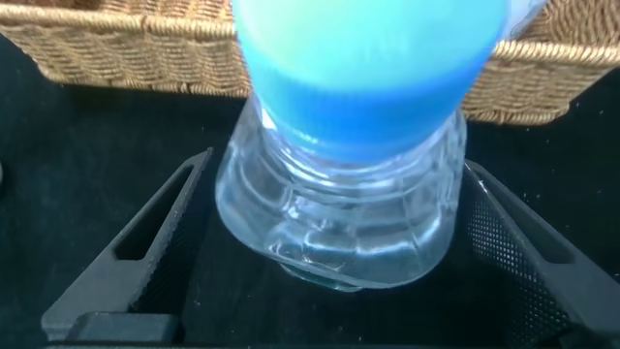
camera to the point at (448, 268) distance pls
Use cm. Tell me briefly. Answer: Relative to the camera, the point at (448, 268) sits at a depth of 18.2cm.
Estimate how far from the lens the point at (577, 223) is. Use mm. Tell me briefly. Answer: The camera is separated from the point at (577, 223) by 185mm.
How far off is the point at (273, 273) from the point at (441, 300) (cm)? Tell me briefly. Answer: A string stretched from the point at (441, 300) to the point at (273, 273) would measure 9.6cm.
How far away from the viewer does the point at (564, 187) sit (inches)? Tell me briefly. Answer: The depth of the point at (564, 187) is 7.6in.
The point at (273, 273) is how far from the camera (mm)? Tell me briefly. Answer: The depth of the point at (273, 273) is 186mm.
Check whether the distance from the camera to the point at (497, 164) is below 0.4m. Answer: yes
